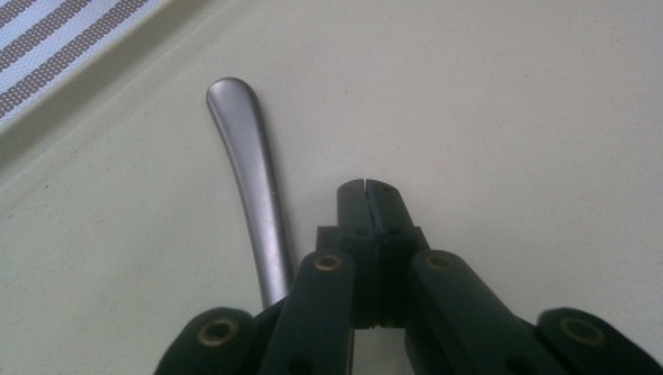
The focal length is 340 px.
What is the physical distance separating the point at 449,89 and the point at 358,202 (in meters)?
0.081

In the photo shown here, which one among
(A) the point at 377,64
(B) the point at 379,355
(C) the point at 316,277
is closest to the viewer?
(C) the point at 316,277

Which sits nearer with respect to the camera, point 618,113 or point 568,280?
point 568,280

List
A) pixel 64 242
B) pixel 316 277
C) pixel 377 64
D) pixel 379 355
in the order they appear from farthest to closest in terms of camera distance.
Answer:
pixel 377 64
pixel 64 242
pixel 379 355
pixel 316 277

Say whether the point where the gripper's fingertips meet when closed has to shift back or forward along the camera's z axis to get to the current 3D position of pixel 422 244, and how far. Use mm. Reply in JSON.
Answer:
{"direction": "back", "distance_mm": 33}

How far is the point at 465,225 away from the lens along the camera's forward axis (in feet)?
0.395

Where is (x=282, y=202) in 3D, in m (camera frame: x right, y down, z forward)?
(-0.017, 0.006, 0.124)

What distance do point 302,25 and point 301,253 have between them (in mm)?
104

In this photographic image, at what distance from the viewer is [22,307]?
11.1 cm

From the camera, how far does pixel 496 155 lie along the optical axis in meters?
0.130

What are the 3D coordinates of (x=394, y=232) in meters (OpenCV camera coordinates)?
(0.015, 0.010, 0.076)

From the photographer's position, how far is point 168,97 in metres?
0.140

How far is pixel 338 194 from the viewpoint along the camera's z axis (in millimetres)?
95

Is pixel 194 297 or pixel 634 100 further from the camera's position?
pixel 634 100

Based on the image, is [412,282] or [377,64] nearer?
[412,282]

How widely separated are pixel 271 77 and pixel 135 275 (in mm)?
92

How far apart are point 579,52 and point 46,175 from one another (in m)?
0.224

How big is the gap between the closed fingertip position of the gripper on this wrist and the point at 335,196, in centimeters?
1.5

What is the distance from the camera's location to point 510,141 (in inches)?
5.22

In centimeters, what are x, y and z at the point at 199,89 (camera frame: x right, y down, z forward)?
(-5.5, -4.1, 14.2)

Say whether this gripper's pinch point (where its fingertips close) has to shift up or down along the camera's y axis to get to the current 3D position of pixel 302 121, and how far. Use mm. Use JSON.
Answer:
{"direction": "up", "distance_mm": 33}

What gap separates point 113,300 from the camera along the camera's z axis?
112mm

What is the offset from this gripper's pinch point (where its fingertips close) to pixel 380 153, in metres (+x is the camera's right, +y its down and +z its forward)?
(0.009, -0.019, 0.018)

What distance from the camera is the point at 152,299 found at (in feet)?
0.368

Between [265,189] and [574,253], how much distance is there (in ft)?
0.363

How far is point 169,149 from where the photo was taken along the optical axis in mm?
132

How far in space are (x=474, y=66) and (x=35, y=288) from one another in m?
0.186
